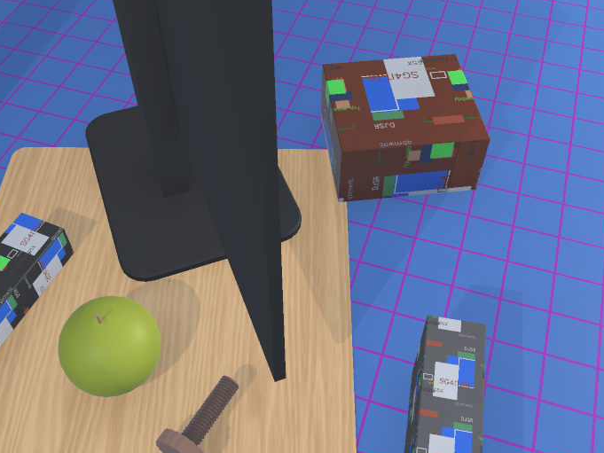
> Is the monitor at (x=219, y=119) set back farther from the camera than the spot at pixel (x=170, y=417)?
No
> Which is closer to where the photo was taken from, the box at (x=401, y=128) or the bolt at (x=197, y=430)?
The bolt
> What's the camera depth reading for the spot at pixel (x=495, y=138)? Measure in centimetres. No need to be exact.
~73cm
